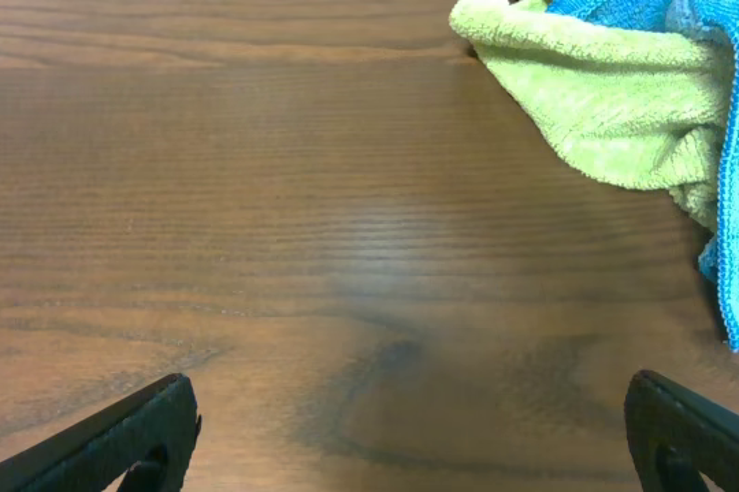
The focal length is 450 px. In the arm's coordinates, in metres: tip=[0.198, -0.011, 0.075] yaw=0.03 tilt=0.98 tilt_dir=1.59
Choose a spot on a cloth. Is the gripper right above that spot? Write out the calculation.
Cloth: at (621, 90)
Going straight down, the gripper lands at: (399, 454)
Gap right in the image ≈ 0.104 m
Gap up in the image ≈ 0.155 m
Image right, in the arm's axes = (cos(yaw), sin(yaw)) = (cos(0.03), sin(0.03)) = (1.000, 0.030)
Image up, in the arm's axes = (-sin(yaw), cos(yaw)) = (-0.030, 1.000)
Move = gap right × image right + gap up × image up = 0.104 × (1.000, 0.030) + 0.155 × (-0.030, 1.000) = (0.099, 0.158) m
Target = tip + move = (0.198, -0.011) + (0.099, 0.158) = (0.297, 0.147) m
Distance to move = √(0.099² + 0.158²) = 0.186 m
Lined up (within 0.02 m)? 0.186 ≥ 0.02, so no
